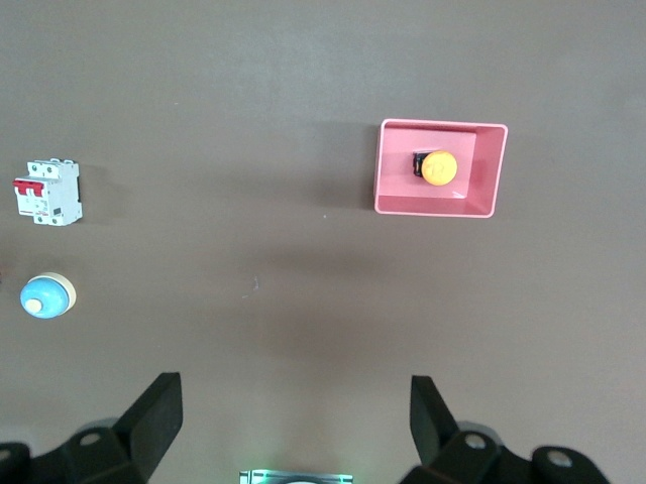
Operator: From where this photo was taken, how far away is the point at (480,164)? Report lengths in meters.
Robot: 0.494
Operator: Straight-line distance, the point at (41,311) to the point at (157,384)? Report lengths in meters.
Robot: 0.525
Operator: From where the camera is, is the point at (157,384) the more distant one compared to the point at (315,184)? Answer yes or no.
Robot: No.
